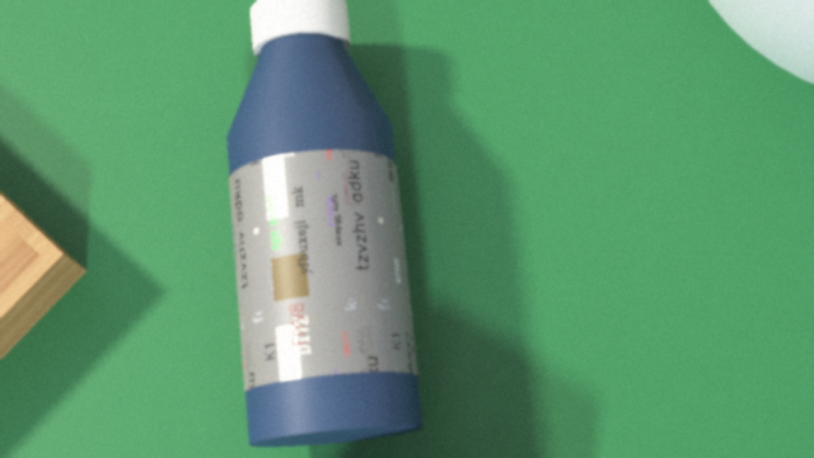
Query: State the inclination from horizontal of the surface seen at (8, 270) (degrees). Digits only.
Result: 0
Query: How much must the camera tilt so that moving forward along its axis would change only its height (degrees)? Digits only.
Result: 13
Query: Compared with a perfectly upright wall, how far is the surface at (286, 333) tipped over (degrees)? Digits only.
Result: 67
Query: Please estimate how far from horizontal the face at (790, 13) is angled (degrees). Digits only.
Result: 80
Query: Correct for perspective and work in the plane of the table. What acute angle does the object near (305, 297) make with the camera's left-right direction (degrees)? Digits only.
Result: 84
